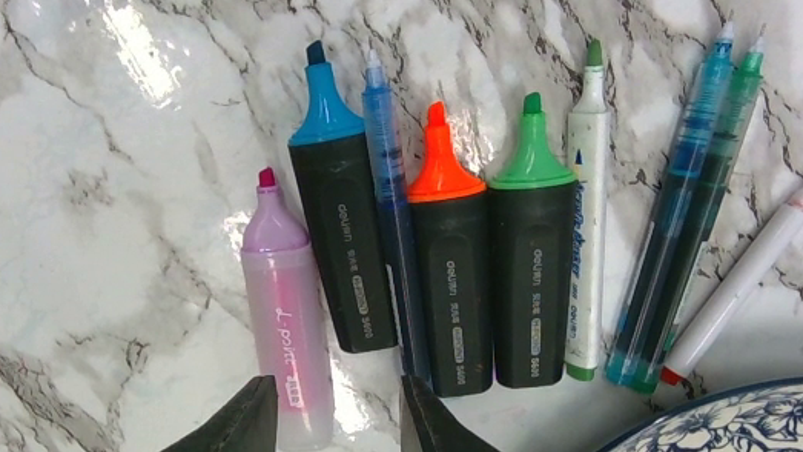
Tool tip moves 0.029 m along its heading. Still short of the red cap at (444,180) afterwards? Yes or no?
yes
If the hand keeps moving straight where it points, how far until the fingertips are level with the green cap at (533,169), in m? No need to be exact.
0.07 m or so.
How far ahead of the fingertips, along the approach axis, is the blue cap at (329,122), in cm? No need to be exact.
Looks like 7 cm.
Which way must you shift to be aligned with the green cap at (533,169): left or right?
The green cap at (533,169)? right.
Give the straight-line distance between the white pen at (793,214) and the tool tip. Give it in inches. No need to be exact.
Looks like 6 in.
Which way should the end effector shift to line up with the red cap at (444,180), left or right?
right
